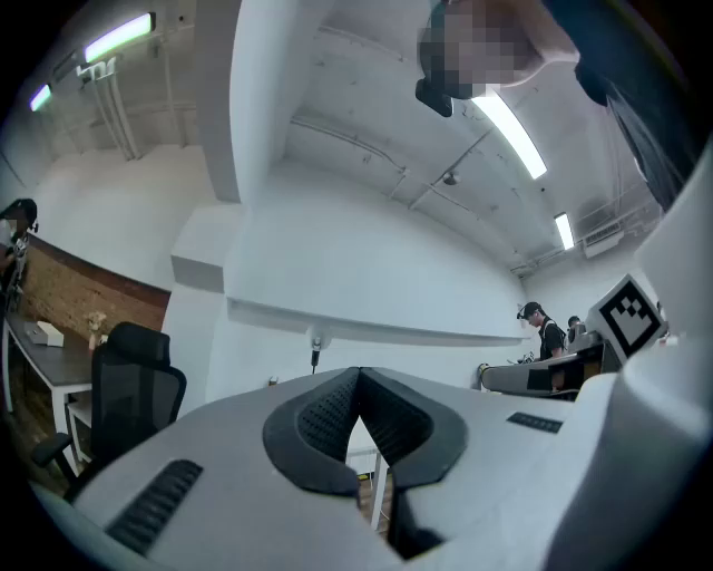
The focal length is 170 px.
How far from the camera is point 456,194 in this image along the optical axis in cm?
196.9

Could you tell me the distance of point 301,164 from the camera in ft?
5.30

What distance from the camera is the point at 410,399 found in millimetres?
68

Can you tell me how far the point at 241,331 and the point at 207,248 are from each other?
2.069ft

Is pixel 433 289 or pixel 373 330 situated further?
pixel 433 289

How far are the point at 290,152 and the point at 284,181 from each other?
1.486 ft

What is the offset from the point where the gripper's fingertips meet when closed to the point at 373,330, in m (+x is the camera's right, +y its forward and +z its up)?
(0.140, 1.410, -0.365)

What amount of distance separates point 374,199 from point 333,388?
2.12 m

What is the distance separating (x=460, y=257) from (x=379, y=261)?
60.21 inches

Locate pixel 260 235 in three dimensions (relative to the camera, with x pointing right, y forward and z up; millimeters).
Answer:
(-775, 1199, 395)

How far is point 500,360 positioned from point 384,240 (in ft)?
9.52

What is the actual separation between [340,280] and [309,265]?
0.28 metres

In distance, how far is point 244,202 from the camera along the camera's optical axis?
1.05m

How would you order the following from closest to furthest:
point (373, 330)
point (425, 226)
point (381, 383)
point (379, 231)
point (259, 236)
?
point (381, 383), point (259, 236), point (373, 330), point (379, 231), point (425, 226)

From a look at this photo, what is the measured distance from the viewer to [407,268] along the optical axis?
171.9 centimetres

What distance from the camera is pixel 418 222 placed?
2.09 metres

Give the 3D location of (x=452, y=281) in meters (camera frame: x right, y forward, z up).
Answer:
(1.228, 2.002, 0.051)

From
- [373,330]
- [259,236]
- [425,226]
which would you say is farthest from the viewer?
[425,226]

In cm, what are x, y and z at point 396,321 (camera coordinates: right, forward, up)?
(34.1, 145.6, -32.3)

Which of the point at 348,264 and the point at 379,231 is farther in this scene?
the point at 379,231

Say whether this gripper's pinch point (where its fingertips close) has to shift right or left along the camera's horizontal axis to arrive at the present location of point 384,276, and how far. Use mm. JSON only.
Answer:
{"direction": "right", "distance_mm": 248}

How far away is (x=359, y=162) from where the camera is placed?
1.62 meters

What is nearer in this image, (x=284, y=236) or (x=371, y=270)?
(x=284, y=236)

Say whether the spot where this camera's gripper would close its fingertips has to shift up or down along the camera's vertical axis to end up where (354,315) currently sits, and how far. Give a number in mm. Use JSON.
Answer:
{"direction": "down", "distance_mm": 181}

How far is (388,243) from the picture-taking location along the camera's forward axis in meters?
1.72

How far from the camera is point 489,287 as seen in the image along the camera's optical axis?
8.027 feet

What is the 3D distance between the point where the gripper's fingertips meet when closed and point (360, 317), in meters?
1.24
